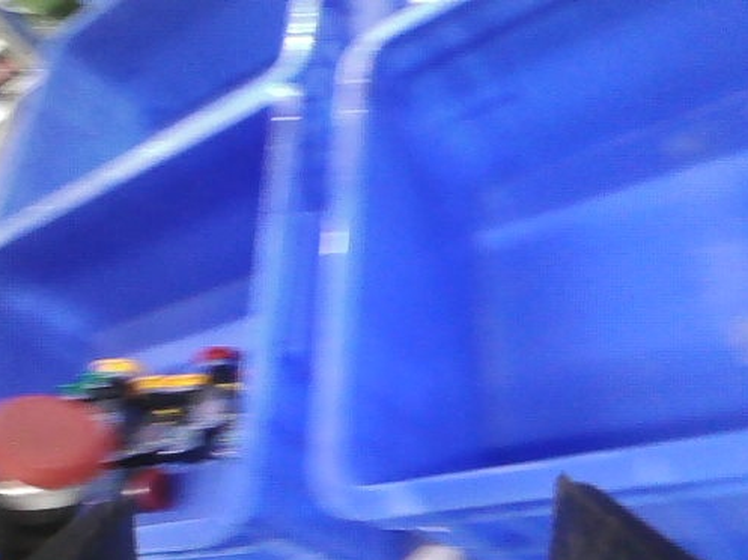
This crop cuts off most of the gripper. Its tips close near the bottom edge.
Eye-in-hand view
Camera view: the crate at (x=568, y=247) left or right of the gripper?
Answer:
right
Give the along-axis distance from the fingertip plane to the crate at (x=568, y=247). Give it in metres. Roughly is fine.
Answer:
0.39
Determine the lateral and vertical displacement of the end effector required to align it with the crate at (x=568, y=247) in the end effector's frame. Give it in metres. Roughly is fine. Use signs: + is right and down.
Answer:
[0.16, 0.04]
